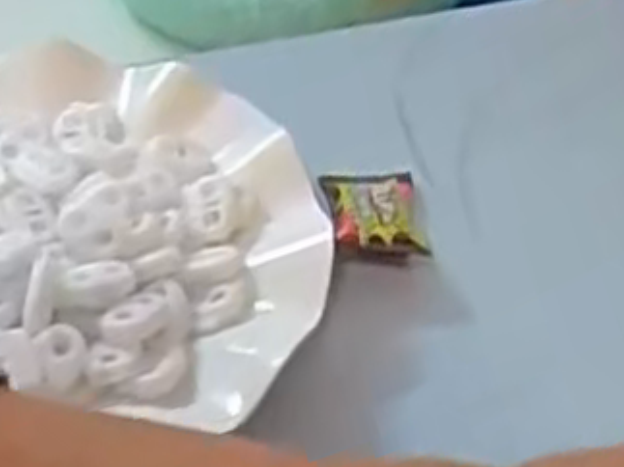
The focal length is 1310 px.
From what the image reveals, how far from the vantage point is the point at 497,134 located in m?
0.476

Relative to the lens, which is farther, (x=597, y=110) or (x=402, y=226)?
(x=597, y=110)

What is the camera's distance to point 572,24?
529mm

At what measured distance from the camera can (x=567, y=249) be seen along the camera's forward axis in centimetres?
45.4

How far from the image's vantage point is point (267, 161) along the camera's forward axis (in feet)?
1.399

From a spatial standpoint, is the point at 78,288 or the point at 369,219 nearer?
the point at 78,288

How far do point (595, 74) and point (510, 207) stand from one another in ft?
0.260

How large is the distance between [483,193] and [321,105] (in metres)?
0.091

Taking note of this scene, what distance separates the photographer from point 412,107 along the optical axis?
1.649 feet

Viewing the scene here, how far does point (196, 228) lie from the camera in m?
0.402

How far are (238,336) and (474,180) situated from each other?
12.8 centimetres

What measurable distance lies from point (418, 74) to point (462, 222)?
0.076 m

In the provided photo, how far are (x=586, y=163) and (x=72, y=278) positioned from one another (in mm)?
201

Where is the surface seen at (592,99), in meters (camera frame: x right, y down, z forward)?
(0.104, -0.050, 0.495)

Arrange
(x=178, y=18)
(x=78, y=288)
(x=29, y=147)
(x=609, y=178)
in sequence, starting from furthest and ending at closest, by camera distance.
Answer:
(x=178, y=18) > (x=609, y=178) > (x=29, y=147) > (x=78, y=288)

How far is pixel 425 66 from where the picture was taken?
505 mm

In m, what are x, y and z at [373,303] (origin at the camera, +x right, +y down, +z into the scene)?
(0.020, 0.023, 0.436)

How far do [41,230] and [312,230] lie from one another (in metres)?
0.083

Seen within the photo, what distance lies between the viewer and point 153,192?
40.6 centimetres

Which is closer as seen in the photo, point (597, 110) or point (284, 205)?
point (284, 205)

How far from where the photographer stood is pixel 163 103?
448 millimetres

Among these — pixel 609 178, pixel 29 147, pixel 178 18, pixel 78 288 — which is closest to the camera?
pixel 78 288

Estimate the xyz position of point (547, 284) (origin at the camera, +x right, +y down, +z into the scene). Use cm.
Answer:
(7.9, 1.7, 44.9)
